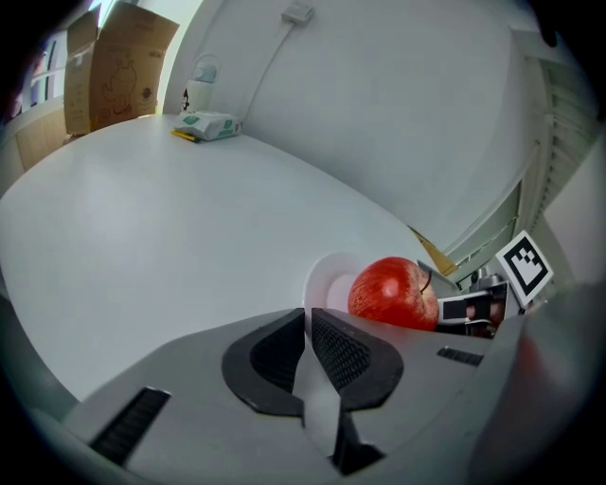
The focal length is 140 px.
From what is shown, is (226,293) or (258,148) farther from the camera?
(258,148)

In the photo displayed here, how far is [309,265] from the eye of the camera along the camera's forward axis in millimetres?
166

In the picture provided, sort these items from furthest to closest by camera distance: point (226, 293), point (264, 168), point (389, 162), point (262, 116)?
point (389, 162)
point (262, 116)
point (264, 168)
point (226, 293)

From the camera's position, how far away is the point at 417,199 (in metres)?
0.71

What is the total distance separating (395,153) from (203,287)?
0.79 meters

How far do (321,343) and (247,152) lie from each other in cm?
39.3

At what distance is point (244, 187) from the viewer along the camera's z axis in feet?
0.68

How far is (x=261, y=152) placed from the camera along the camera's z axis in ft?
1.12

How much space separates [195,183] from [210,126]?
0.623 ft

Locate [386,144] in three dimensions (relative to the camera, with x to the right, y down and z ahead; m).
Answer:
(0.358, -0.419, 0.506)

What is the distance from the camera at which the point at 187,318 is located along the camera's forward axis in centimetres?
7.6

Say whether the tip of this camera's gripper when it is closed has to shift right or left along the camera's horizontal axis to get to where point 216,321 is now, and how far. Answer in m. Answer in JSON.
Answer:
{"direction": "left", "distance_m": 0.072}

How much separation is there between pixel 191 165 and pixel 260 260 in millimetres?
202

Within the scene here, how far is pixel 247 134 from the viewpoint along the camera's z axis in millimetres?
469

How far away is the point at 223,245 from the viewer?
0.13 m

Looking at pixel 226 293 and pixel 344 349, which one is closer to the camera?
pixel 344 349

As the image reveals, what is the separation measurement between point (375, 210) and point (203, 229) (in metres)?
0.51

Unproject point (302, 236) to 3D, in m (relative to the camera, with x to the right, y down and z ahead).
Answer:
(-0.003, -0.005, 0.196)

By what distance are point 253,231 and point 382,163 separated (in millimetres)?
678

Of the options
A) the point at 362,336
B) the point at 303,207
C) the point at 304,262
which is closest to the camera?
the point at 362,336

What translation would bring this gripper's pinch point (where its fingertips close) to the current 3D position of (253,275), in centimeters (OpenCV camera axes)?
(-5.5, -2.1, 1.5)

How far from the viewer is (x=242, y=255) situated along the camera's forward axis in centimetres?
13.3

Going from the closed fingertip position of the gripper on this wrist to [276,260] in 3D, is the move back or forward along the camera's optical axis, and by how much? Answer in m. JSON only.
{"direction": "forward", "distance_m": 0.038}

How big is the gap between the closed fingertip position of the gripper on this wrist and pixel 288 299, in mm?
28

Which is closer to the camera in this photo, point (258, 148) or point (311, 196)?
point (311, 196)

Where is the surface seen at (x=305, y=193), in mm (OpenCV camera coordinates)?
(1, -97, 288)

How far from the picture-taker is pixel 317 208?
27.0cm
